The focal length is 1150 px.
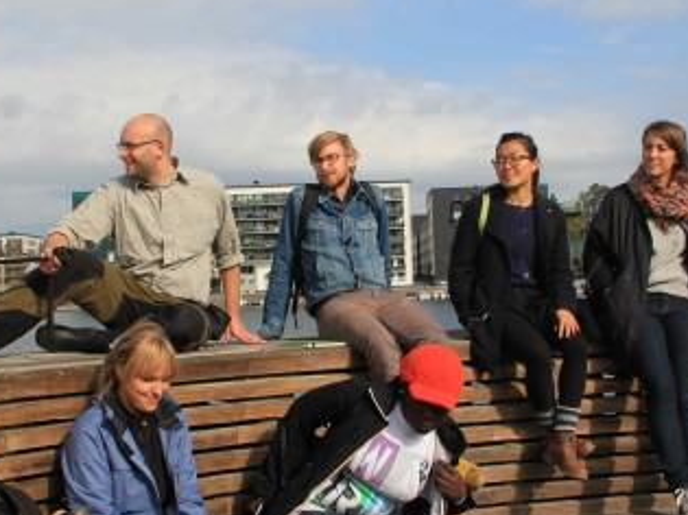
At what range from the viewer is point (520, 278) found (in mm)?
6302

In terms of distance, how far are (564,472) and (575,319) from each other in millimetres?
822

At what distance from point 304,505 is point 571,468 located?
183 centimetres

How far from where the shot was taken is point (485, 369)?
6169mm

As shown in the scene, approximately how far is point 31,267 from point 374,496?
7.26ft

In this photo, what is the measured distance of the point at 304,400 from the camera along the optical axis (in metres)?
5.09

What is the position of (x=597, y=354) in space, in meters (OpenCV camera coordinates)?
(1.41, 0.54, 6.45)

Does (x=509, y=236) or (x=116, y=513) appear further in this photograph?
(x=509, y=236)

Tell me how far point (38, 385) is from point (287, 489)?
3.73 ft

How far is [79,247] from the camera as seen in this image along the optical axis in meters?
6.18

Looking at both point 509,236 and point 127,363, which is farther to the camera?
point 509,236

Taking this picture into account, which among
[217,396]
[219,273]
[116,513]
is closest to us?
[116,513]

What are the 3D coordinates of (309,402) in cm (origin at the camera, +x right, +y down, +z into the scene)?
(-15, 64, 507)

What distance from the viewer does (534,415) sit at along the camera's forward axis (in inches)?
250

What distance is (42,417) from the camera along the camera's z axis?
4866mm

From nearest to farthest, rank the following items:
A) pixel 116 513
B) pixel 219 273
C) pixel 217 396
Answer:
1. pixel 116 513
2. pixel 217 396
3. pixel 219 273

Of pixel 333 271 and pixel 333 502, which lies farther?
pixel 333 271

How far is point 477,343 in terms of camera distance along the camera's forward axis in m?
6.15

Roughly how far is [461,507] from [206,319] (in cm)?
172

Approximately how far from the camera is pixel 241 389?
18.5 feet

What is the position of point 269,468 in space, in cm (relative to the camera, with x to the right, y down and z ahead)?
(-33, 93, 508)

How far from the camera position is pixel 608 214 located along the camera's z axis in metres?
6.43

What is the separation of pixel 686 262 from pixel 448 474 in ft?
6.97
